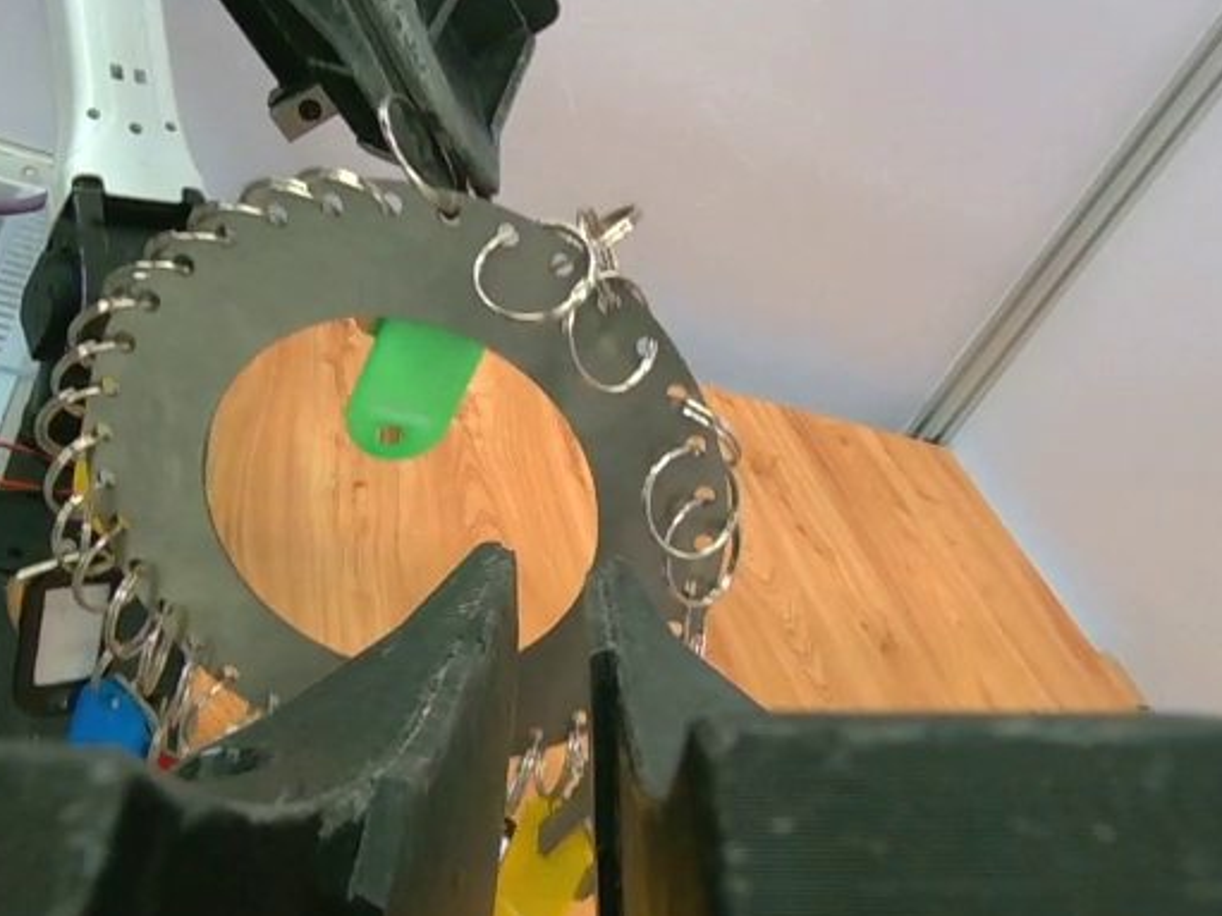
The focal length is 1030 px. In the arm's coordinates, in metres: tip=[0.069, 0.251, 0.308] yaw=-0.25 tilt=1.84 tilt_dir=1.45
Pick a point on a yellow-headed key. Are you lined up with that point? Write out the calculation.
Yellow-headed key: at (539, 881)
Spot straight below the gripper: below the picture
Gap right in the picture ≈ 0.046 m
Gap up in the picture ≈ 0.033 m
Picture right, in the arm's axes = (cos(yaw), sin(yaw)) = (cos(-0.25), sin(-0.25)) = (0.969, -0.247)
Picture up, in the arm's axes = (-sin(yaw), cos(yaw)) = (0.247, 0.969)
Move = gap right × picture right + gap up × picture up = 0.046 × (0.969, -0.247) + 0.033 × (0.247, 0.969) = (0.053, 0.021) m
Target = tip + move = (0.069, 0.251) + (0.053, 0.021) = (0.122, 0.272) m
Distance to move = √(0.053² + 0.021²) = 0.057 m
Lined up (within 0.02 m)? 0.057 ≥ 0.02, so no
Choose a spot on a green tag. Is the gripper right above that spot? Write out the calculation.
Green tag: at (419, 367)
Spot straight below the gripper: below the picture
Gap right in the picture ≈ -0.026 m
Gap up in the picture ≈ 0.056 m
Picture right, in the arm's axes = (cos(yaw), sin(yaw)) = (cos(-0.25), sin(-0.25)) = (0.969, -0.247)
Picture up, in the arm's axes = (-sin(yaw), cos(yaw)) = (0.247, 0.969)
Move = gap right × picture right + gap up × picture up = -0.026 × (0.969, -0.247) + 0.056 × (0.247, 0.969) = (-0.011, 0.061) m
Target = tip + move = (0.069, 0.251) + (-0.011, 0.061) = (0.058, 0.312) m
Distance to move = √((-0.011)² + 0.061²) = 0.062 m
Lined up (within 0.02 m)? 0.062 ≥ 0.02, so no
